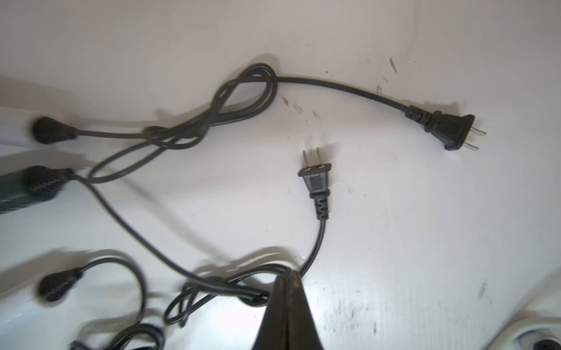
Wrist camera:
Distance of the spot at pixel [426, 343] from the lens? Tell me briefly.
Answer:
Somewhere near 19.2 centimeters.
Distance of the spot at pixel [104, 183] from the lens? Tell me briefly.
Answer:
Somewhere near 21.6 centimeters.
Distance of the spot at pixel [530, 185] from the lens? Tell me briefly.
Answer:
Somewhere near 17.8 centimeters.
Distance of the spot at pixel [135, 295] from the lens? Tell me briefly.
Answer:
Somewhere near 21.8 centimeters.
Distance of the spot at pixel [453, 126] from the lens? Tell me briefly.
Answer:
Somewhere near 16.8 centimeters.
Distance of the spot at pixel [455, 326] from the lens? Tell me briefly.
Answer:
Somewhere near 18.8 centimeters.
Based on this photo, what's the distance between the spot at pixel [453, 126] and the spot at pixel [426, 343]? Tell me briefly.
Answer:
17.7 centimeters or so.
